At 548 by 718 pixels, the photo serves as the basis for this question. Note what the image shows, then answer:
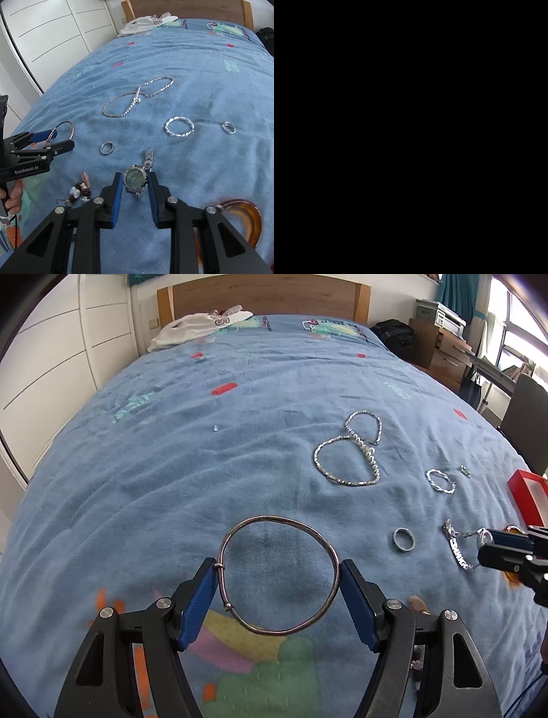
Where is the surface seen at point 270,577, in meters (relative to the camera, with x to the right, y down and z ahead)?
(-0.005, 0.045, 0.129)

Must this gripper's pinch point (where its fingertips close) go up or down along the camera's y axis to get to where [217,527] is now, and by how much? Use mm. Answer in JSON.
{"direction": "up", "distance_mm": 20}

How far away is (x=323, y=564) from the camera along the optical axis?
0.134 m

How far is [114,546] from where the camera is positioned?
13.2cm

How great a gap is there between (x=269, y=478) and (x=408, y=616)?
14.1 cm

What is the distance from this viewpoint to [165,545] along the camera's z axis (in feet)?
0.445

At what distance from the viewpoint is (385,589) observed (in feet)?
0.404

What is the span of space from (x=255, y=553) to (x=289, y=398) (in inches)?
8.77

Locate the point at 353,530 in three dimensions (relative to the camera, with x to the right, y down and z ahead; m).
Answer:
(0.056, 0.018, 0.148)

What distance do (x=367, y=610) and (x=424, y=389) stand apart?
2.010ft

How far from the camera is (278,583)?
0.127 meters

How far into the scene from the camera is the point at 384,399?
294 millimetres

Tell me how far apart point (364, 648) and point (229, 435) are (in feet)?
0.726

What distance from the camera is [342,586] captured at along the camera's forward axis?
0.357 ft

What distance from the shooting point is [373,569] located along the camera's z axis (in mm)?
132

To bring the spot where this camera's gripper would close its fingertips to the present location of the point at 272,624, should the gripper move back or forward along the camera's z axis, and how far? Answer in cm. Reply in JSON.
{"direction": "back", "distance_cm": 1.9}

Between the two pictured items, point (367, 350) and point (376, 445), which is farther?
point (367, 350)

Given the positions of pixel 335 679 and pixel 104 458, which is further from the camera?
pixel 104 458

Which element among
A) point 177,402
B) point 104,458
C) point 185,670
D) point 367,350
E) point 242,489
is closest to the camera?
point 185,670

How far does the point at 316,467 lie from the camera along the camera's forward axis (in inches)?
7.14

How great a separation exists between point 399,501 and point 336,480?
0.198 ft

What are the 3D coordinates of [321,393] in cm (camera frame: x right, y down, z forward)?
(6.4, -17.0, 27.9)

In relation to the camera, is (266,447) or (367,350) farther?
(367,350)

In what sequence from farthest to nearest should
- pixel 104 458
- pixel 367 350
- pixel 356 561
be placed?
pixel 367 350
pixel 104 458
pixel 356 561

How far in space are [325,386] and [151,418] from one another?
0.274 metres

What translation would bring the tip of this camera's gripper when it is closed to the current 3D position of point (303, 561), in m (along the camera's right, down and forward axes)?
(0.017, 0.001, 0.005)

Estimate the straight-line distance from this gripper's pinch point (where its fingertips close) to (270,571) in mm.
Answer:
8
